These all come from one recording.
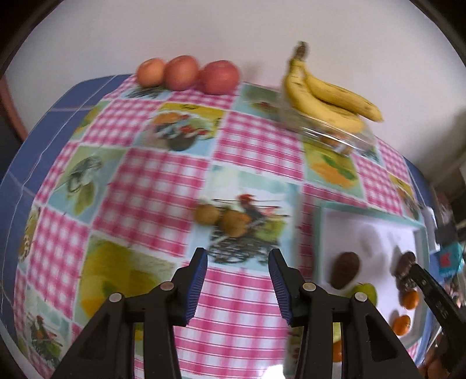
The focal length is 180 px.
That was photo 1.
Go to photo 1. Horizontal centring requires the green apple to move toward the left.
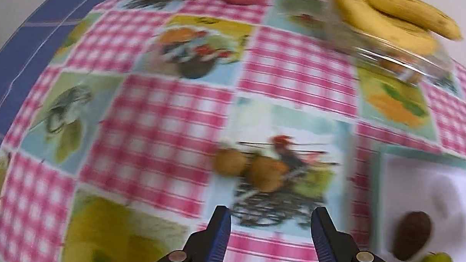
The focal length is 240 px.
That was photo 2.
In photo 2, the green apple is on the right.
